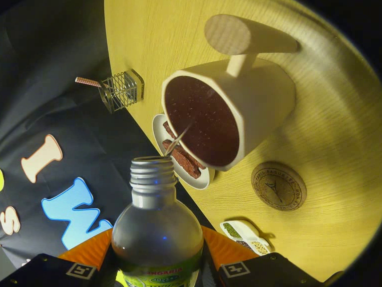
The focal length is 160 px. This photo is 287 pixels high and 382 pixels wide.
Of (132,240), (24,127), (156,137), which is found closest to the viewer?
(132,240)

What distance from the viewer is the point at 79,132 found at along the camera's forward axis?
0.637 meters

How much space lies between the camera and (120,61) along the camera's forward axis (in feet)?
1.408

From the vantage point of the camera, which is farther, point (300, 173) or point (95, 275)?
point (300, 173)

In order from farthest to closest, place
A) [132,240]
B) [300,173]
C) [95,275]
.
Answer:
1. [300,173]
2. [132,240]
3. [95,275]

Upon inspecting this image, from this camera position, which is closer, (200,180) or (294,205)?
(294,205)

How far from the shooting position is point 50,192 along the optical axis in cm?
49.3

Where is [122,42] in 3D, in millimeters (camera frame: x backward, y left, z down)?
(-357, 171, -341)

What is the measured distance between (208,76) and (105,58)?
0.806m

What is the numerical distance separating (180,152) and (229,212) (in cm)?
21.1

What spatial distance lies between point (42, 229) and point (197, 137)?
0.831m

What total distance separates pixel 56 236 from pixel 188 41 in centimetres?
87.7

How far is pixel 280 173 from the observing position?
0.204m

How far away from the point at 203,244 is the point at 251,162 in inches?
7.04

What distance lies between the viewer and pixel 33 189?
47.2cm

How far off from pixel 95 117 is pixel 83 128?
0.287 ft

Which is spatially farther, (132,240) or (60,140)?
(60,140)

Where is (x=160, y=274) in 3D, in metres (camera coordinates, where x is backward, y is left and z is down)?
(-0.070, 0.014, 0.094)

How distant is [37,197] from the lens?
46.3 cm

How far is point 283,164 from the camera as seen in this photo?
196 mm

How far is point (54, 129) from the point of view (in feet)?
2.017

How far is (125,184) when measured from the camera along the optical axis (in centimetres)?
58.7

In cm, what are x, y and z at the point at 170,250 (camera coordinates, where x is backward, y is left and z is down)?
(-7.5, 0.8, 7.0)
